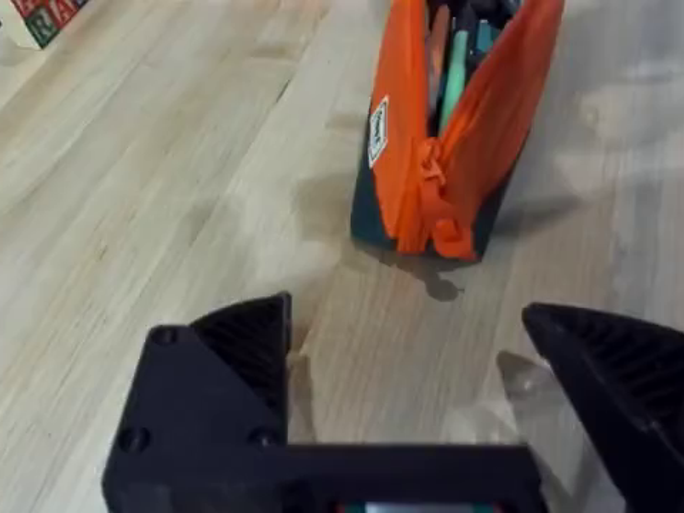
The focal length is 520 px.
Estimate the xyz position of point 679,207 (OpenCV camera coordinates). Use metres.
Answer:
(0.184, -0.027, 0.302)

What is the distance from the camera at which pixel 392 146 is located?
0.263 meters

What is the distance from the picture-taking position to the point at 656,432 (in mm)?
146

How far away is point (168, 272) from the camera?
12.09 inches

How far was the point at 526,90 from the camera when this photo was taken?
23.7 cm

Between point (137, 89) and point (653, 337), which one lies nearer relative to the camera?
point (653, 337)

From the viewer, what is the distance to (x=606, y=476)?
232mm

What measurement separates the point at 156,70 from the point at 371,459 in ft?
1.314

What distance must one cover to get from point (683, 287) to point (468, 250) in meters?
0.115

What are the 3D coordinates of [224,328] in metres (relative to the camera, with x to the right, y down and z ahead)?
(-0.039, 0.024, 0.168)

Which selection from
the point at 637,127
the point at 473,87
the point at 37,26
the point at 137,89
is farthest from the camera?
the point at 37,26

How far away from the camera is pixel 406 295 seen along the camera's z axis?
0.286 meters

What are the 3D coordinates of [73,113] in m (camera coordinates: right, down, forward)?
(-0.214, -0.114, 0.399)

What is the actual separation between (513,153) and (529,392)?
0.112 metres

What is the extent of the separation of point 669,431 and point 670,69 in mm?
301

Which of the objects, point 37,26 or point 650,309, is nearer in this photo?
point 650,309

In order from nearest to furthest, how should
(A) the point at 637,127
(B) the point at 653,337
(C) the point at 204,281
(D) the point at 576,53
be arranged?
(B) the point at 653,337
(C) the point at 204,281
(A) the point at 637,127
(D) the point at 576,53

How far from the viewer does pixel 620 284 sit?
280 mm

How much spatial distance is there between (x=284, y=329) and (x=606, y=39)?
1.109 ft

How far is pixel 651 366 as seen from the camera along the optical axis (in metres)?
0.171

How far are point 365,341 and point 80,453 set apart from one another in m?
0.156

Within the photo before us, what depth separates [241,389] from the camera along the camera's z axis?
135 mm

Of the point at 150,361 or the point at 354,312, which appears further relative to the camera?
the point at 354,312
